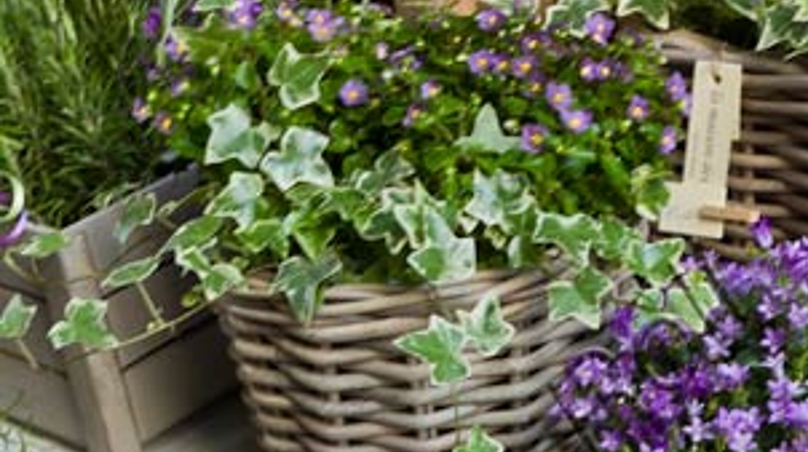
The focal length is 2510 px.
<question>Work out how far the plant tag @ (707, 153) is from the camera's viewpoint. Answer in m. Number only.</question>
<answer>1.85</answer>
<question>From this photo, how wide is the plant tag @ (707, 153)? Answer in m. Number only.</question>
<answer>0.03</answer>
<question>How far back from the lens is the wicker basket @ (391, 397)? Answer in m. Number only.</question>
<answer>1.68</answer>
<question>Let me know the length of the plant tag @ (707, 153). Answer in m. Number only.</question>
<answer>0.13</answer>
